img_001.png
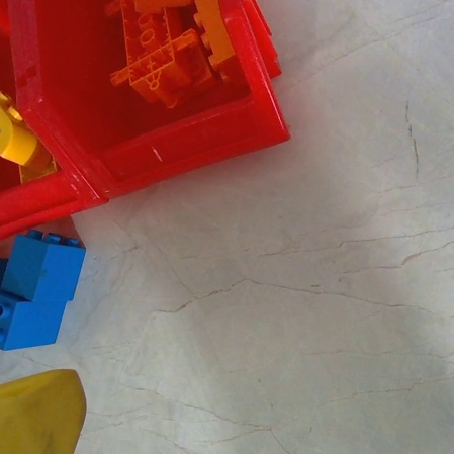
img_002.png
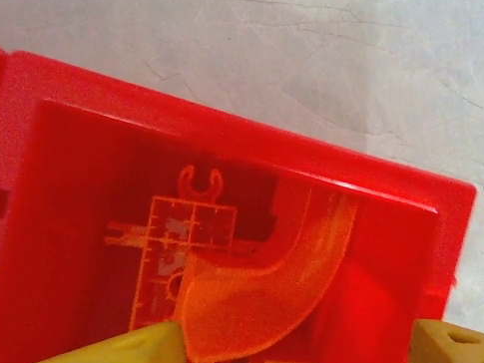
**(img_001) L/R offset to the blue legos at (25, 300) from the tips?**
6 inches left.

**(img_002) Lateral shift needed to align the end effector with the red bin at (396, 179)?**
1 inch right, approximately.

